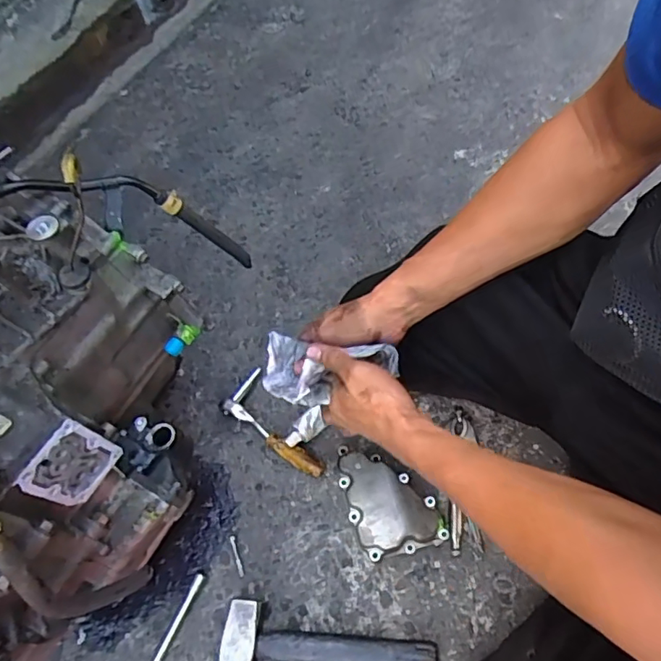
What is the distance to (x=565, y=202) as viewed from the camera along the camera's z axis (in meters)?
0.433

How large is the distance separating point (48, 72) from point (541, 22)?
107.4cm

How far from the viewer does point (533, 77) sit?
1.015 metres

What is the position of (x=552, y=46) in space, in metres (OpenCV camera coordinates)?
(0.454, -0.577, 1.049)

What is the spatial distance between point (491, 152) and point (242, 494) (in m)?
0.715

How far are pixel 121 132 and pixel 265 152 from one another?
0.953 feet

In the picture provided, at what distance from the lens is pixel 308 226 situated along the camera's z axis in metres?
0.912

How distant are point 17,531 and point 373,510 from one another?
36.5 centimetres

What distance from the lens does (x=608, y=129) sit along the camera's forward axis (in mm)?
389

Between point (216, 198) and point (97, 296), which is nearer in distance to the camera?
point (97, 296)

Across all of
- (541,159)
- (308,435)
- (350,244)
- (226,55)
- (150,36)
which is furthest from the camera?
(150,36)

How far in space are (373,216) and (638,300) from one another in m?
0.606

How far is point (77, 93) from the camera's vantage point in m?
1.228

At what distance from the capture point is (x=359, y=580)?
0.651 meters

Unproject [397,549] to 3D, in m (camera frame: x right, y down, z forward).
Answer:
(0.086, 0.275, 0.650)

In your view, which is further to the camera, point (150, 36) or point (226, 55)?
point (150, 36)

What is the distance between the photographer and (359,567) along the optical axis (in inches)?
25.94

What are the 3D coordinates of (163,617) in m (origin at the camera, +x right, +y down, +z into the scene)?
(-0.201, 0.352, 0.661)

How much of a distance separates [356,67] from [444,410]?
734mm

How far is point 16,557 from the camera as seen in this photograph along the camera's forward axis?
40.6 centimetres

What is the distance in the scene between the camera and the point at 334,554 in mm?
670

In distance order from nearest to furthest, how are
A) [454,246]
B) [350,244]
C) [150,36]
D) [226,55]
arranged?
[454,246] → [350,244] → [226,55] → [150,36]

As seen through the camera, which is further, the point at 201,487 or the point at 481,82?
the point at 481,82
